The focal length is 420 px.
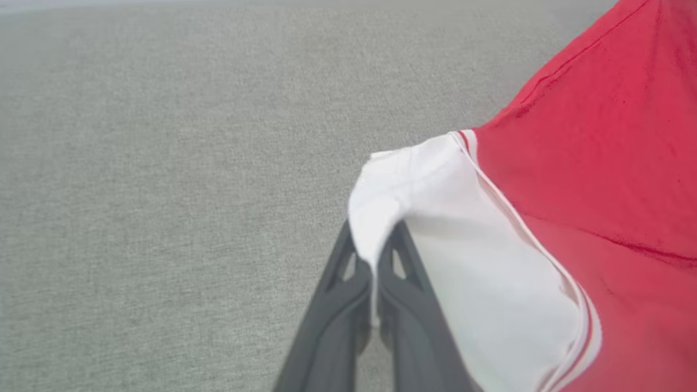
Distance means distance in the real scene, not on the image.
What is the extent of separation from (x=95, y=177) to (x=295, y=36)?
205mm

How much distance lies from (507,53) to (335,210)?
24.2 cm

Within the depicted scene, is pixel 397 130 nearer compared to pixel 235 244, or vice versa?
pixel 235 244

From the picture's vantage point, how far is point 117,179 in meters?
0.29

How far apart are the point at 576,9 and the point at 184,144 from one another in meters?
0.45

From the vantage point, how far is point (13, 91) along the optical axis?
13.39 inches

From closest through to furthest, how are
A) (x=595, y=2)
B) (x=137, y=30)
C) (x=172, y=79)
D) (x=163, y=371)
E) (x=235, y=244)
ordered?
(x=163, y=371)
(x=235, y=244)
(x=172, y=79)
(x=137, y=30)
(x=595, y=2)

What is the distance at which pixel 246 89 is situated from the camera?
34.2 cm

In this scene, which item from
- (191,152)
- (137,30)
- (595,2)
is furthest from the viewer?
(595,2)

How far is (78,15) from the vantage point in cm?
41.4

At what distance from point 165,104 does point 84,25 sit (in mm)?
155

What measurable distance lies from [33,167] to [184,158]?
9.6 cm

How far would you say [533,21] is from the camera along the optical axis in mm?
431

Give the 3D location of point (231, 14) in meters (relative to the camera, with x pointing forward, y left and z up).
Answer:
(0.417, 0.112, 0.175)

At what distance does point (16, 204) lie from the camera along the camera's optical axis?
0.907 feet

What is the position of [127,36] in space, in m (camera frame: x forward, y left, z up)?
(0.390, 0.194, 0.141)

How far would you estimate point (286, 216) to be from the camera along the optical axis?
0.27 metres

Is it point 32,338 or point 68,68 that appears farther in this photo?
point 68,68

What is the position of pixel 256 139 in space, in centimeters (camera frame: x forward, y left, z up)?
(31.0, 6.4, 4.1)

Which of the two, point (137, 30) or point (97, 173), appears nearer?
point (97, 173)

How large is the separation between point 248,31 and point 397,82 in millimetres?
151

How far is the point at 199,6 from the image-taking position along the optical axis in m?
0.43

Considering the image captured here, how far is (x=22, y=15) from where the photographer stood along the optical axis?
416mm
